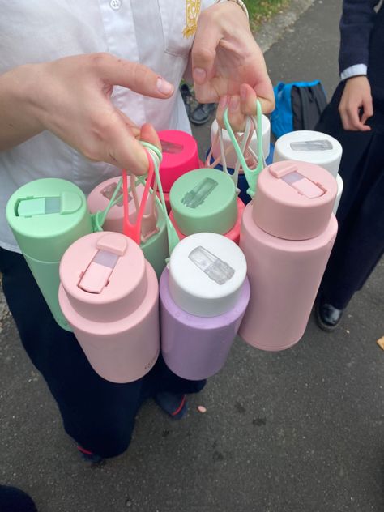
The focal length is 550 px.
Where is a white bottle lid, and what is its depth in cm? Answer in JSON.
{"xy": [206, 274], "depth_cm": 56.9}
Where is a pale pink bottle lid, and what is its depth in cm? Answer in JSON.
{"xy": [104, 276], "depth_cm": 54.1}
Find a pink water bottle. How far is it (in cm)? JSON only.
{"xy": [286, 249], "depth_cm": 57.0}
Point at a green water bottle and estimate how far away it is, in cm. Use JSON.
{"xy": [48, 230], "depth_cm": 55.1}
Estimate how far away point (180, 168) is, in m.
0.649
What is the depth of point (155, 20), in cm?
62.0
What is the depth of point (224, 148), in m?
0.687
